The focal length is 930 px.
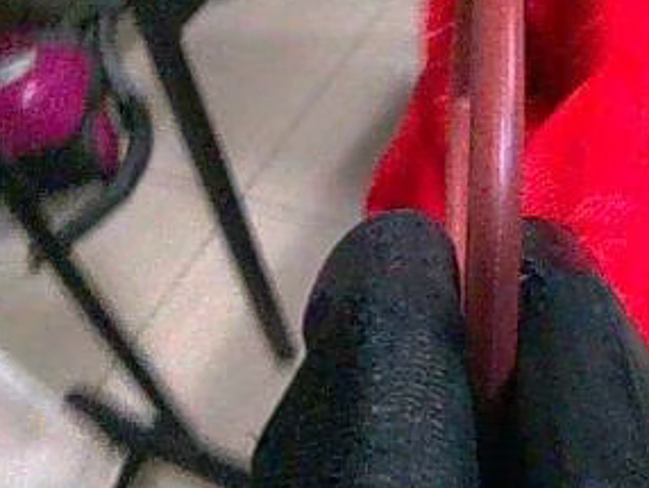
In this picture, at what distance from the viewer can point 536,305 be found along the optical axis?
2.84 inches

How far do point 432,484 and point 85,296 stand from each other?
73.3 cm

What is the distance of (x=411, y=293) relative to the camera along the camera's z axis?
7.2cm

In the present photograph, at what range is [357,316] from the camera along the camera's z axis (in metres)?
0.071

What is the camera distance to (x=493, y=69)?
7.0 centimetres

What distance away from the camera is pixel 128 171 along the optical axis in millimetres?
1290

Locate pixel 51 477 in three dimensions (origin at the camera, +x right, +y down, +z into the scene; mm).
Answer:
(-202, 173, 699)

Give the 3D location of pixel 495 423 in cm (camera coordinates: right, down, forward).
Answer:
(1.3, 1.4, 6.9)

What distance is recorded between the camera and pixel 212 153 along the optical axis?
794 millimetres

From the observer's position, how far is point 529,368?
0.219 ft

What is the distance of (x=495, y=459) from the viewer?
0.221 feet

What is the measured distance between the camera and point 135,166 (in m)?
1.293

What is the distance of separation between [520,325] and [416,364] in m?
0.010

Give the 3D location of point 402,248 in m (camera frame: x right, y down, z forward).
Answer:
(0.007, 0.000, 0.078)
